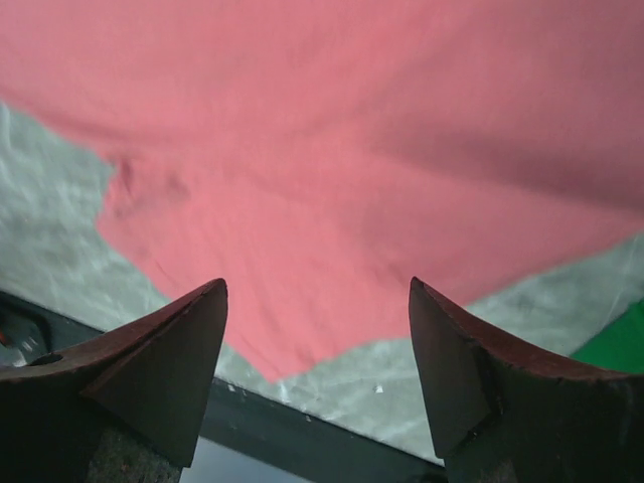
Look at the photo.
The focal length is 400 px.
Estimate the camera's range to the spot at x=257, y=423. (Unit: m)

0.398 m

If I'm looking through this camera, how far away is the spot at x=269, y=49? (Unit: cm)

19.5 cm

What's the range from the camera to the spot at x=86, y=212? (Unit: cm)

30.1 cm

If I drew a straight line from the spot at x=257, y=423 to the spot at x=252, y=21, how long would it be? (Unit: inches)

14.2 in

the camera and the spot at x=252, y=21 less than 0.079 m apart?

No

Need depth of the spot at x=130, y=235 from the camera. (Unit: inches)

11.9 in

